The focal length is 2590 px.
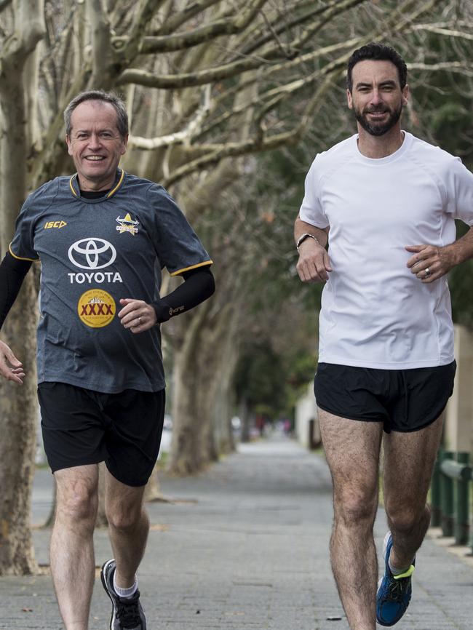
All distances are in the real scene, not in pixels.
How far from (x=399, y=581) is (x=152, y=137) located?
21.0 meters

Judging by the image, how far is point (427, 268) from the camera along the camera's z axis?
9.77 meters

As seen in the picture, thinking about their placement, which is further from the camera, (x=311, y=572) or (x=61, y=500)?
(x=311, y=572)

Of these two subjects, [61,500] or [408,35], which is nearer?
[61,500]

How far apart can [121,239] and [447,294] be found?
1.34 meters

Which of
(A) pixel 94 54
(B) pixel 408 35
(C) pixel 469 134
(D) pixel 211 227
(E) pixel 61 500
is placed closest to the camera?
(E) pixel 61 500

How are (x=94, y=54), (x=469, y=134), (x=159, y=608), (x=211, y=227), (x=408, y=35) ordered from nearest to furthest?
(x=159, y=608) < (x=94, y=54) < (x=408, y=35) < (x=469, y=134) < (x=211, y=227)

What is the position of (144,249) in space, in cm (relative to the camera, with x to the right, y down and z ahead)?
(-36, -26, 1028)

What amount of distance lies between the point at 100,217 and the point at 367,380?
1.23 m

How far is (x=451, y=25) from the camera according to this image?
86.0 feet

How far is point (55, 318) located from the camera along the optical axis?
1011 cm

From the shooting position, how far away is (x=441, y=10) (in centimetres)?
3266

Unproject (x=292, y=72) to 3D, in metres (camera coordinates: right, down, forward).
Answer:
(0.76, -3.31, 35.37)

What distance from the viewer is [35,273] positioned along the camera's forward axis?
18922 mm

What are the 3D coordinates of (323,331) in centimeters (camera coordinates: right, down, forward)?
(35, 7, 1033)

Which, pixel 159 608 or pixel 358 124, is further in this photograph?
pixel 159 608

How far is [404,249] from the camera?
9930 mm

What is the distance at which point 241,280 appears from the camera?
203 feet

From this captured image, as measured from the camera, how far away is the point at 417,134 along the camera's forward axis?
98.4ft

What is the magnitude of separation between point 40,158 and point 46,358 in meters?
9.44

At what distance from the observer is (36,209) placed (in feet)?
34.3

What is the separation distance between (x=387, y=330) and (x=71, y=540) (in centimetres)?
147

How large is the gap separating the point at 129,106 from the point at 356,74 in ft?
50.4
